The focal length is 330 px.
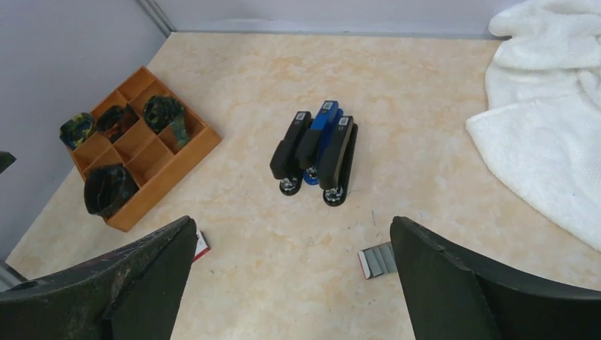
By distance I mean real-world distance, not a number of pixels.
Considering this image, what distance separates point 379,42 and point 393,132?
0.731 feet

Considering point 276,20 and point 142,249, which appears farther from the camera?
point 276,20

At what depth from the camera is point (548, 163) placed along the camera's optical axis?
0.413 meters

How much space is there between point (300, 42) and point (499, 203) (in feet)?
1.697

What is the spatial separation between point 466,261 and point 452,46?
602 mm

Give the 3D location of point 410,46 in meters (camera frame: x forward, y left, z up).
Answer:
(0.623, -0.208, 0.235)

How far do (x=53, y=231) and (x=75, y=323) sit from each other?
0.810 meters

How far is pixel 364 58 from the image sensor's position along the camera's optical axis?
0.648 m

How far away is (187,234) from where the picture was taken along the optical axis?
13.6cm

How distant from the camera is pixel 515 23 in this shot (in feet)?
1.731

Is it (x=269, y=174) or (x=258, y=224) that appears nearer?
(x=258, y=224)

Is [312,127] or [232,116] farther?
[232,116]

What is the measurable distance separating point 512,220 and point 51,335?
48.1 centimetres

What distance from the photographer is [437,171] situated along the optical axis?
0.484 m

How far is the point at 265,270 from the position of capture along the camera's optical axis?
0.500 meters

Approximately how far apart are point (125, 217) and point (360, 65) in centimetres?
53.1

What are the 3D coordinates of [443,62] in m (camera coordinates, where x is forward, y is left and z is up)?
(0.578, -0.253, 0.189)

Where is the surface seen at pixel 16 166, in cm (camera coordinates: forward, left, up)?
(73.2, 63.4, 0.7)

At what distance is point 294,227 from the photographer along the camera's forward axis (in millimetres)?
519

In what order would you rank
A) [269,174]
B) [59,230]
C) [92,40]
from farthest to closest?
[92,40] > [59,230] > [269,174]

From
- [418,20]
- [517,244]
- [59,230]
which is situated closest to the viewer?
[517,244]

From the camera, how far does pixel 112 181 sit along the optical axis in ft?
2.022

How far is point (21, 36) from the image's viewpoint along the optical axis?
700mm
